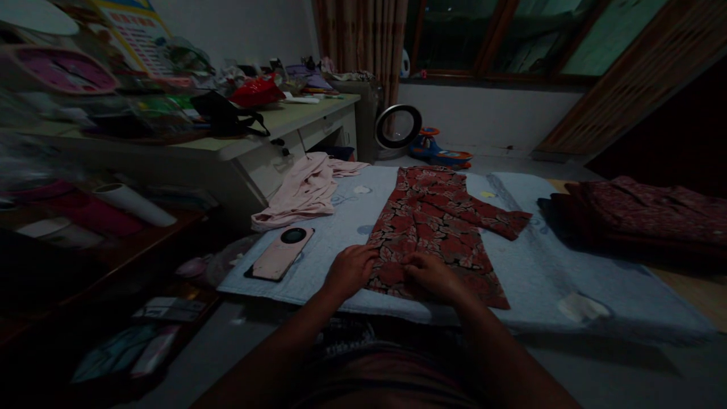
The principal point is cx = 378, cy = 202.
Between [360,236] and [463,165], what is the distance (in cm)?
175.4

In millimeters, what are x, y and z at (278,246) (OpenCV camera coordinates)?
(-235, 139, 416)

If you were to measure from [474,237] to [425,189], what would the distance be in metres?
0.271

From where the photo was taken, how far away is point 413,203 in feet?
1.860

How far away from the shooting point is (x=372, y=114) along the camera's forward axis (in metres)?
1.373

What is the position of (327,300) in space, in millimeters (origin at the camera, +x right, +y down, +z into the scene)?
(-84, 214, 289)

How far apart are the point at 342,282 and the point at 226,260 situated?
1.804 feet

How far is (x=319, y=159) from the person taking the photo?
678mm

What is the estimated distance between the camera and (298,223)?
19.18 inches

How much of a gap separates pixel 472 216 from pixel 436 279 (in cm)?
32.3

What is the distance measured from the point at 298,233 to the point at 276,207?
0.486 ft

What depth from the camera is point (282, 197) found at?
0.550m

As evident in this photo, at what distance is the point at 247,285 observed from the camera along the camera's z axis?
1.125 feet

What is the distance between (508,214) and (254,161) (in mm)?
759

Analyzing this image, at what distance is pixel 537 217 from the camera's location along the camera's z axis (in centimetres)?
51.9

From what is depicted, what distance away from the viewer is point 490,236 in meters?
0.478

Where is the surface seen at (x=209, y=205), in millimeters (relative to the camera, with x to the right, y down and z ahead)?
(-528, 15, 548)

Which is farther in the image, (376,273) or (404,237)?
(404,237)

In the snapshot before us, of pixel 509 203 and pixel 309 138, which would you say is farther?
pixel 309 138

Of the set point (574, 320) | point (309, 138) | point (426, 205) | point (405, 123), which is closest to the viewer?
point (574, 320)

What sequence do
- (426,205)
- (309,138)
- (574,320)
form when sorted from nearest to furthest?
(574,320) → (426,205) → (309,138)

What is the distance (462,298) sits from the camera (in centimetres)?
26.2

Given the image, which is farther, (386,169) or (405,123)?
(405,123)
